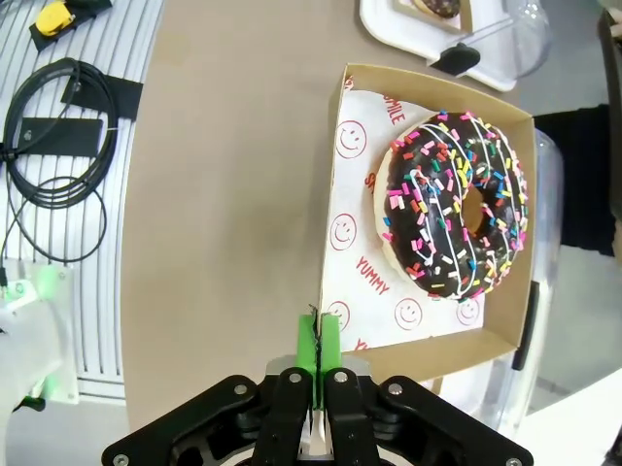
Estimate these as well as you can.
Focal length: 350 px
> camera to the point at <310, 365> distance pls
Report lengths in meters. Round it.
Close to 0.12 meters.
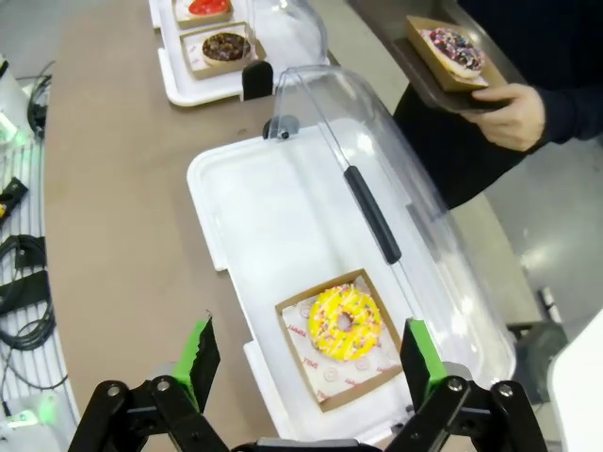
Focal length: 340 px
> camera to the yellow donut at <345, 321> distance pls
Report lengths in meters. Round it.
Close to 0.43 meters.
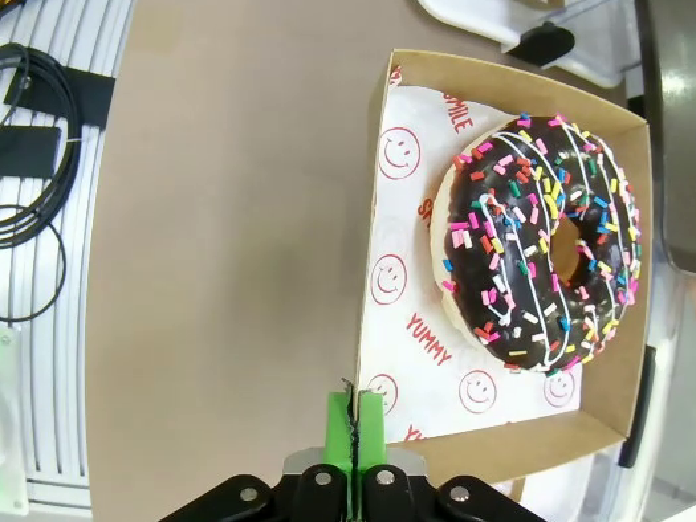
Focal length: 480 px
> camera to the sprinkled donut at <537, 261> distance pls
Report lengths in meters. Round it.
Close to 0.17 meters.
